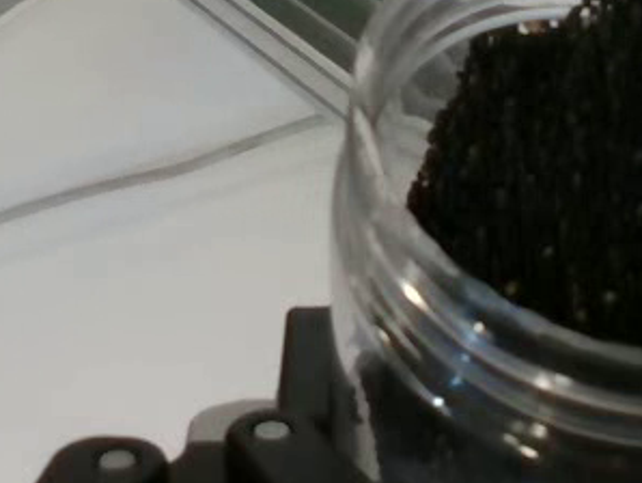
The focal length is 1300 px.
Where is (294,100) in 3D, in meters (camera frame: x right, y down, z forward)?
(-0.016, -0.086, 0.788)

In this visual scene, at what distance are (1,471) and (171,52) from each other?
0.298 meters

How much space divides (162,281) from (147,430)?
9.4 centimetres

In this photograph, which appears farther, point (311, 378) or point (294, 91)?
point (294, 91)

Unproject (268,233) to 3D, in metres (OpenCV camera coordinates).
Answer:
(-0.030, -0.004, 0.740)

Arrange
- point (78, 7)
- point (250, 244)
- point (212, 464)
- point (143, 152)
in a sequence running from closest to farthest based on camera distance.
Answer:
1. point (212, 464)
2. point (250, 244)
3. point (143, 152)
4. point (78, 7)

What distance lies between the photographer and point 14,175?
0.809m

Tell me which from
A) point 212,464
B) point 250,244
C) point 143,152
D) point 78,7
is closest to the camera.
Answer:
point 212,464

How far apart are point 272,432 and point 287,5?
62.3 cm

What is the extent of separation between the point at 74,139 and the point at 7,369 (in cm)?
16.6

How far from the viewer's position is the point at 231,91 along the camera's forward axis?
0.810 metres

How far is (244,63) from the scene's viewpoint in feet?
2.687

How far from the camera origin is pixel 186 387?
0.691 metres

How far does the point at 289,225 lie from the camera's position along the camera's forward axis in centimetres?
73.9

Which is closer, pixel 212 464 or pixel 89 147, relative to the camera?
pixel 212 464

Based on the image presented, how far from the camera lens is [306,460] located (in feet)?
0.413

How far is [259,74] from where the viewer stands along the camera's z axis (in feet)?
2.654

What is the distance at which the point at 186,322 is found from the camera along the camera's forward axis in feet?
2.346

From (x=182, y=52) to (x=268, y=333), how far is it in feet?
0.761

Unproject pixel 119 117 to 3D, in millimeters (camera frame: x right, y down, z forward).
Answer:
(-128, -78, 819)

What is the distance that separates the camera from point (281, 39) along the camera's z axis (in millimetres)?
743

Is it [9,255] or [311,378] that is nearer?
[311,378]

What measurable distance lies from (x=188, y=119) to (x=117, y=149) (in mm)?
48
